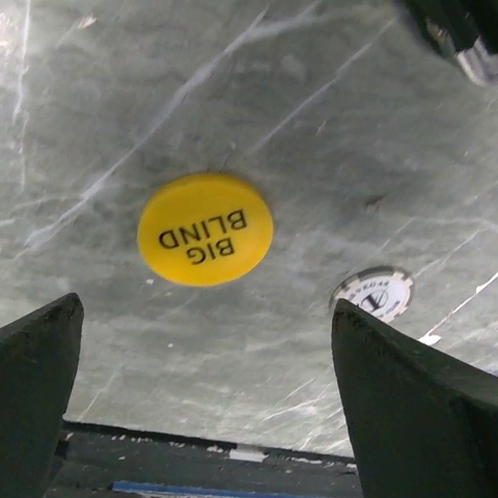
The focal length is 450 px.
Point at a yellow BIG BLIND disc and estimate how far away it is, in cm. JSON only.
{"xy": [205, 227], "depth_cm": 16.2}
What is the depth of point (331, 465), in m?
0.333
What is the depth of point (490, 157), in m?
0.164
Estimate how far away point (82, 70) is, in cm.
12.6
